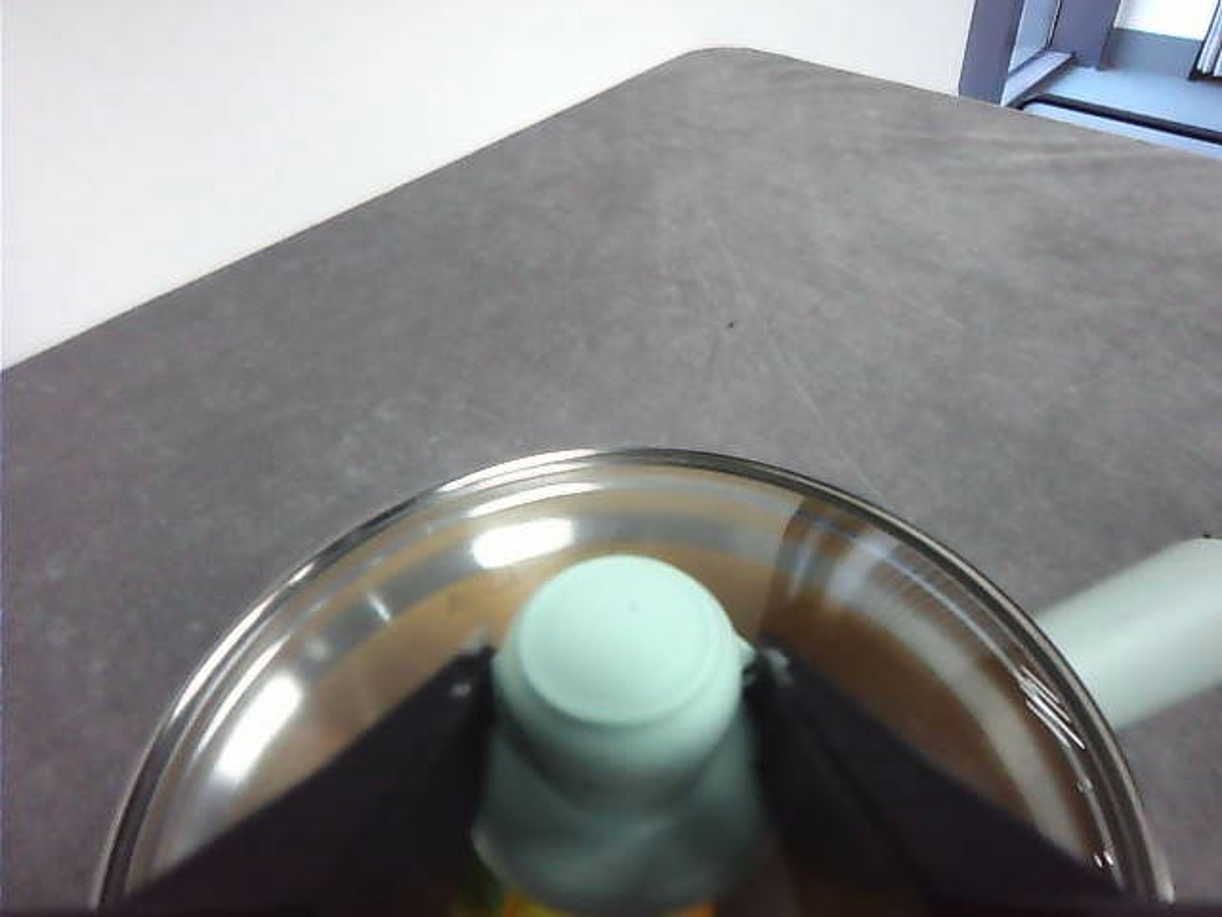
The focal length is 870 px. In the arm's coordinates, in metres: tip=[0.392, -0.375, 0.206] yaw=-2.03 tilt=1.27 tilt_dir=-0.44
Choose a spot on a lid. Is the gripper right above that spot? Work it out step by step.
Lid: at (915, 633)
Going straight down, the gripper lands at: (632, 668)
Gap right in the picture ≈ 0.052 m
Gap up in the picture ≈ 0.034 m
Picture right, in the arm's axes = (cos(yaw), sin(yaw)) = (cos(-2.03), sin(-2.03)) = (-0.443, -0.896)
Picture up, in the arm's axes = (-sin(yaw), cos(yaw)) = (0.896, -0.443)
Move = gap right × picture right + gap up × picture up = 0.052 × (-0.443, -0.896) + 0.034 × (0.896, -0.443) = (0.007, -0.062) m
Goal = tip + move = (0.392, -0.375) + (0.007, -0.062) = (0.399, -0.437) m
Length of the move = √(0.007² + (-0.062)²) = 0.062 m
Lined up (within 0.02 m)? 0.062 ≥ 0.02, so no
